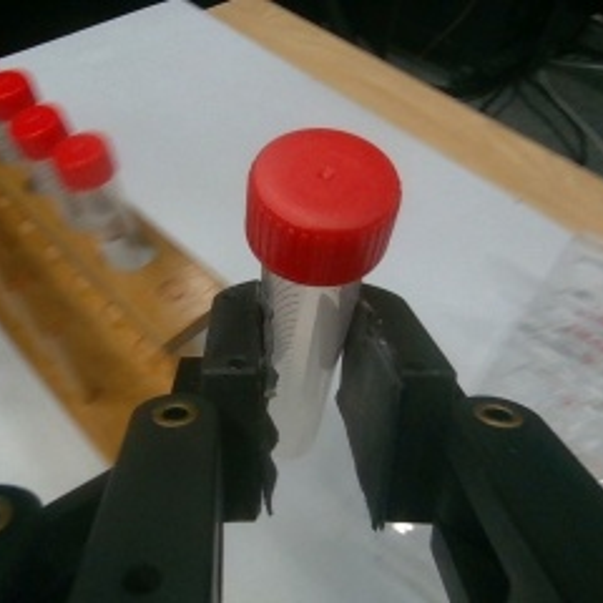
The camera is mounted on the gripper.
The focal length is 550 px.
the red screw cap at 84,157 aperture needed:
1.7 centimeters
the red screw cap at 84,157 distance from lens:
18.3 centimeters
